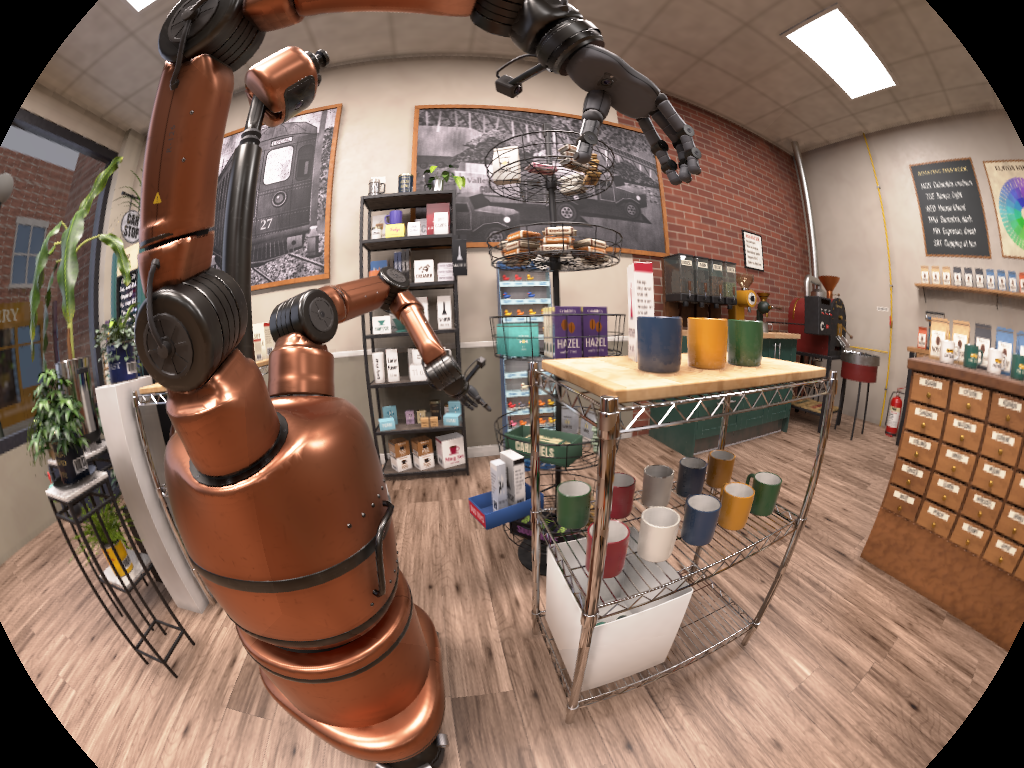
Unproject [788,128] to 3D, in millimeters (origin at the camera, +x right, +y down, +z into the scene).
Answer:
(3110, -2874, 2121)

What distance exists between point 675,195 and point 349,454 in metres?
3.132

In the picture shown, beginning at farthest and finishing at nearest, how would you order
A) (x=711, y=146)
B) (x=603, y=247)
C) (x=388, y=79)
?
(x=711, y=146)
(x=388, y=79)
(x=603, y=247)

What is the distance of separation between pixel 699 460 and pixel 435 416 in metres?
1.719

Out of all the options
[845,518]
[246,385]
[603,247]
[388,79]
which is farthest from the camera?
[388,79]

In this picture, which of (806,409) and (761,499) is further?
(806,409)

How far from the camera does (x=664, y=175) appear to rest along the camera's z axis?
7.786ft

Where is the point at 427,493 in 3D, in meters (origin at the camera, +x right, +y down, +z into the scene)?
(-0.507, 0.656, 1.926)

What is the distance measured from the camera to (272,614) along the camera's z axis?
31.2cm

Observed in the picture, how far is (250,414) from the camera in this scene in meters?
0.291

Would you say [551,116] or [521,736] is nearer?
[521,736]

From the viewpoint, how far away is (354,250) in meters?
2.038

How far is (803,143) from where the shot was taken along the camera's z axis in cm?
227.3

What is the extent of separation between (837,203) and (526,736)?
515.0cm

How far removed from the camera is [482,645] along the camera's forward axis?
87.1 cm

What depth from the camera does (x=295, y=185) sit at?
5.981 ft

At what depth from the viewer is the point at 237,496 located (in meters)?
0.276

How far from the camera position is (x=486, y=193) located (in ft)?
6.998

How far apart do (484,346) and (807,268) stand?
409.7 cm

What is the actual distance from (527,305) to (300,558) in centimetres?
204.6

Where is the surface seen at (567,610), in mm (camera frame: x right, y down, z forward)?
(128, 523, 659)

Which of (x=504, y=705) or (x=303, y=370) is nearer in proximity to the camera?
(x=303, y=370)

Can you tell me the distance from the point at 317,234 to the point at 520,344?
1.864 meters
